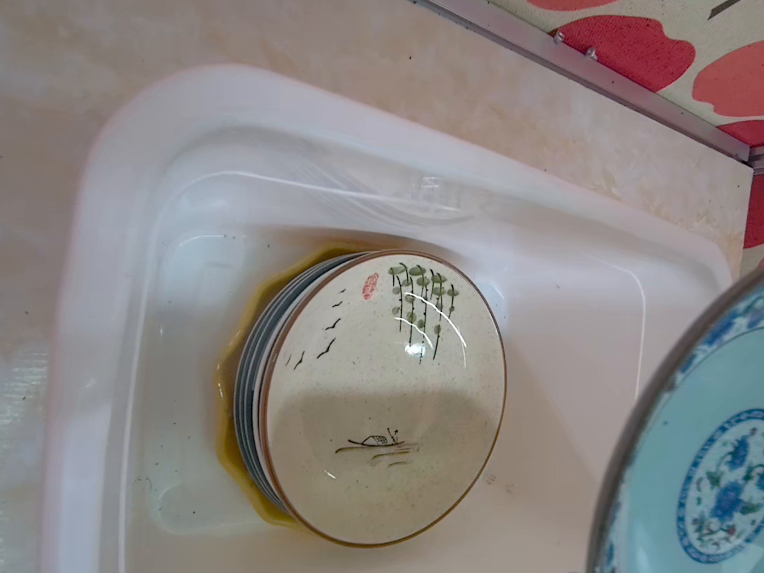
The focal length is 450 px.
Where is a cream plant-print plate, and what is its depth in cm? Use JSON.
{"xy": [386, 384], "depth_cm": 29.9}
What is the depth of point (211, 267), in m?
0.28
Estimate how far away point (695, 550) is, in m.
0.15
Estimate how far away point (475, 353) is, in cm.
31.9
